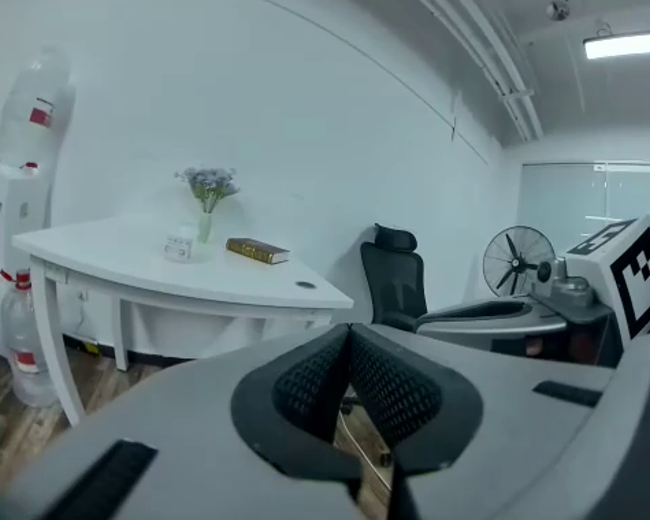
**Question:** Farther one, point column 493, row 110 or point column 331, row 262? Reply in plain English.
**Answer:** Ranking point column 493, row 110 and point column 331, row 262 by depth, the farther comes out as point column 493, row 110.

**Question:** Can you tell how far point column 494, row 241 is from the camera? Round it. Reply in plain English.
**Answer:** The z-distance from the camera to point column 494, row 241 is 1.9 metres.

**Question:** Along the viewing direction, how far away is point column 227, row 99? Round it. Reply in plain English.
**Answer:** Point column 227, row 99 appears at a camera distance of 0.8 metres.

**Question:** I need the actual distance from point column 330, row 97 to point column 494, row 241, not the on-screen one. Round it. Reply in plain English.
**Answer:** As the crow flies, point column 330, row 97 to point column 494, row 241 is 2.3 metres.

